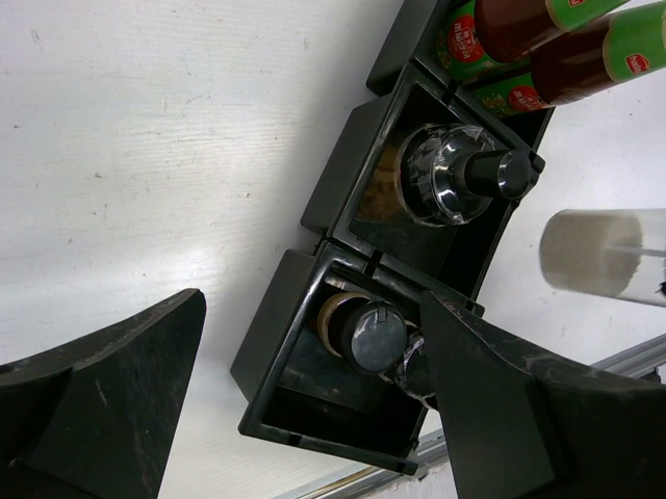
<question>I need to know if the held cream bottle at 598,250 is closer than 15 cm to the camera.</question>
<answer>No</answer>
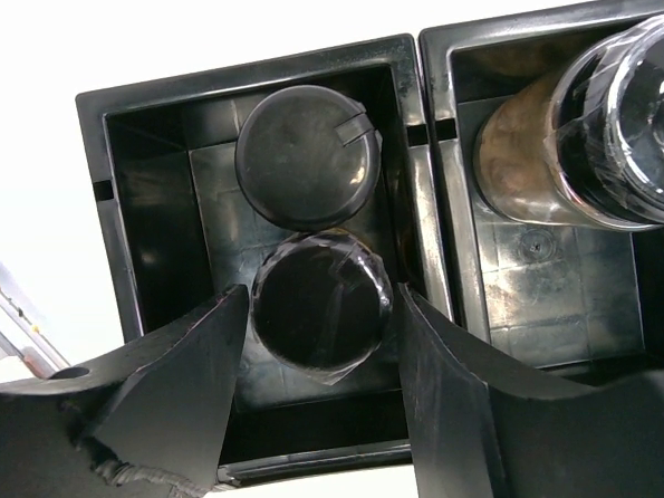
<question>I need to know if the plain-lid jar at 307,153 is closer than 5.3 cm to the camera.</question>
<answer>No</answer>
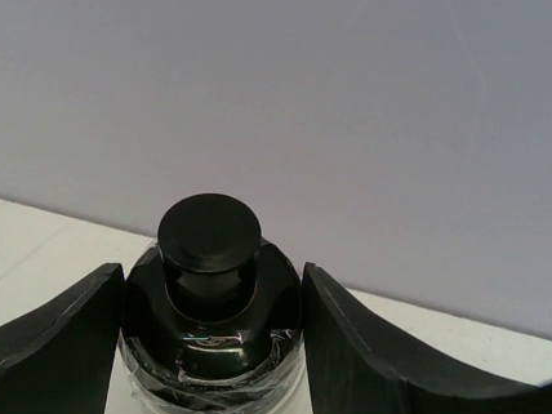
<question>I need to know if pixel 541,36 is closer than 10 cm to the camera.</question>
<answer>No</answer>
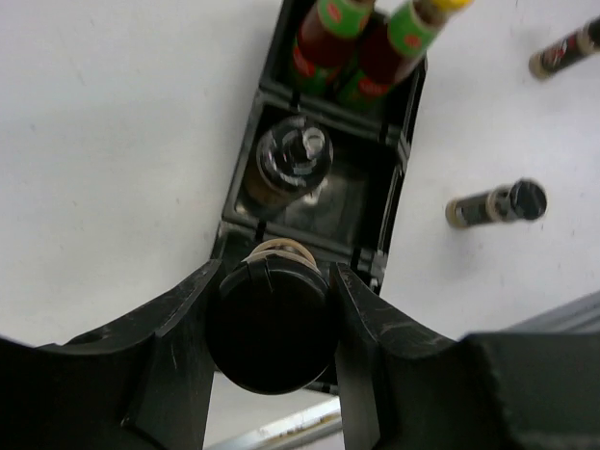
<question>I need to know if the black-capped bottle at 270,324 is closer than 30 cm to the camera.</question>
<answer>Yes</answer>
